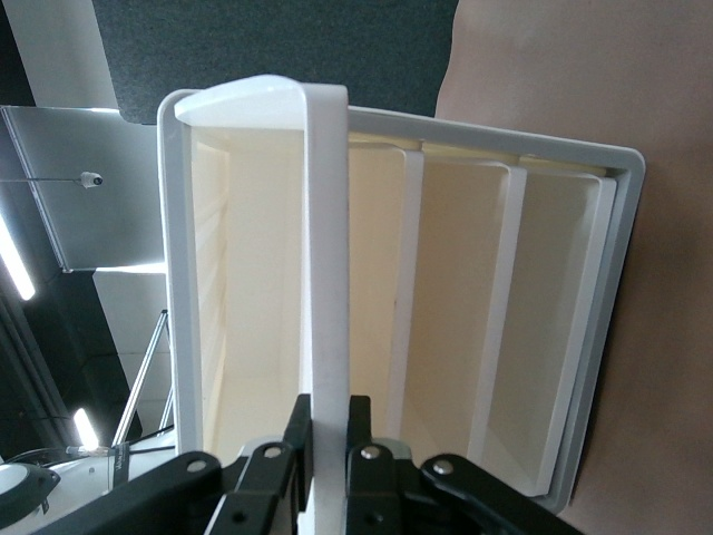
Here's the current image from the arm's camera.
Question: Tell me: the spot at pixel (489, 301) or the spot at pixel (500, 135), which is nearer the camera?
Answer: spot at pixel (500, 135)

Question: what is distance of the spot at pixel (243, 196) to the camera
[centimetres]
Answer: 28.2

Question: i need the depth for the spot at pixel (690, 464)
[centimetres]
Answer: 24.5

